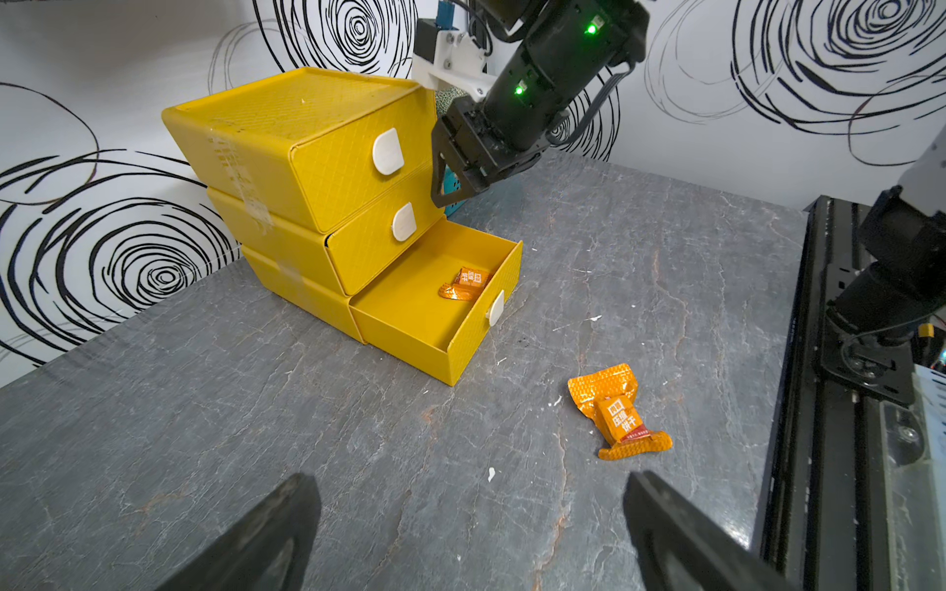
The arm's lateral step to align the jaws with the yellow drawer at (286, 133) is 15.3cm to the left.
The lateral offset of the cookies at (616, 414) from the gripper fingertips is 13.9cm to the right.
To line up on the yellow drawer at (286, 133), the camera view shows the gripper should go up.
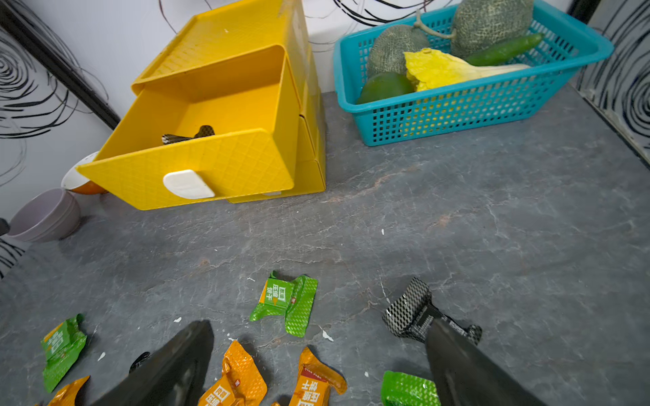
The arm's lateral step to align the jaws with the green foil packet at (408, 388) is 8.4cm to the right.
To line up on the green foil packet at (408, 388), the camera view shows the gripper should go down.
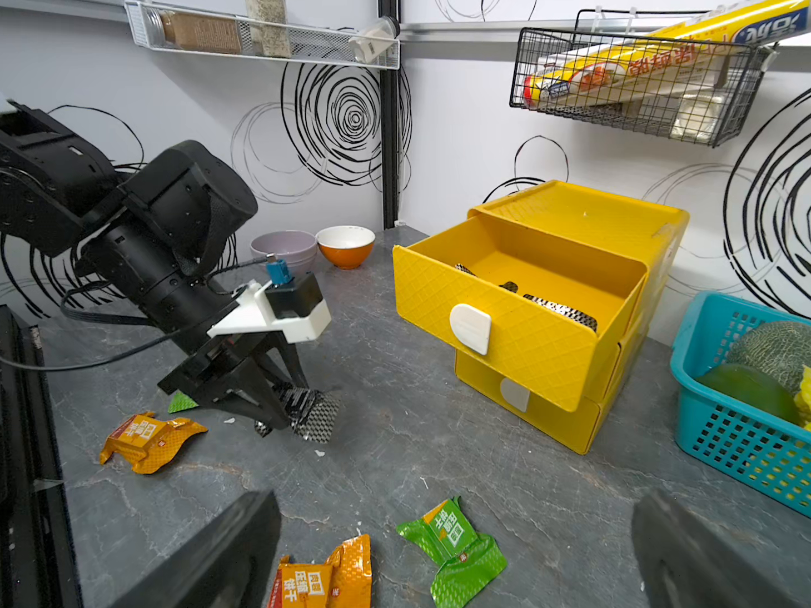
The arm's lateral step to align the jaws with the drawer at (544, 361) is 6.2cm to the right.
